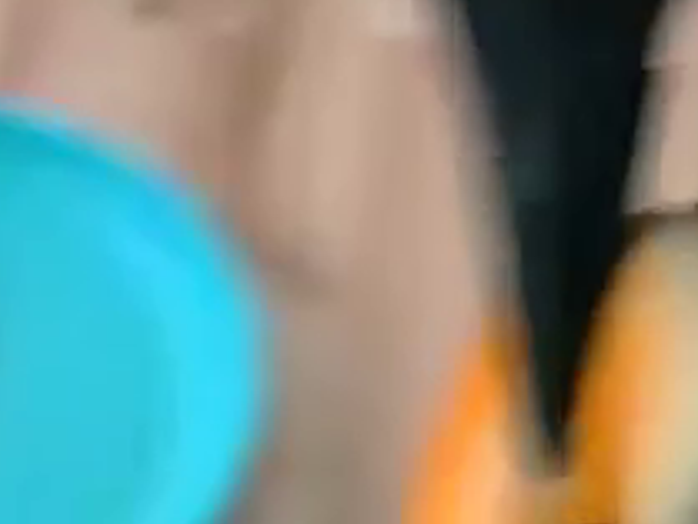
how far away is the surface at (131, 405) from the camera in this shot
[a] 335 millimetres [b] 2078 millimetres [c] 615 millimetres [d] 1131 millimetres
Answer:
[a] 335 millimetres
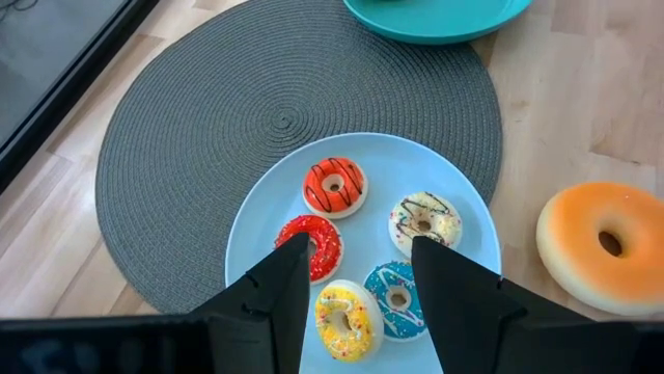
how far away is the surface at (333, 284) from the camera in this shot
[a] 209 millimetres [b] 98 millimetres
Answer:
[a] 209 millimetres
